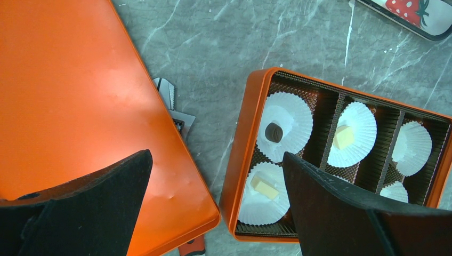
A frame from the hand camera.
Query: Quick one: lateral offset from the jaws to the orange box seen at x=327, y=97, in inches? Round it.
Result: Looks like 5 in to the right.
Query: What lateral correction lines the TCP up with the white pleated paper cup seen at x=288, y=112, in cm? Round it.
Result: Just about 9 cm to the right.
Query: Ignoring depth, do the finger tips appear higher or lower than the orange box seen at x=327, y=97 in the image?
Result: In the image, the finger tips appear lower than the orange box seen at x=327, y=97.
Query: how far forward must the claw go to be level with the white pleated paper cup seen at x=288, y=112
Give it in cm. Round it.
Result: 13 cm in the pointing direction.
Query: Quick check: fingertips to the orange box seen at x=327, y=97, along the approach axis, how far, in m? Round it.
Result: The orange box seen at x=327, y=97: 0.14 m.
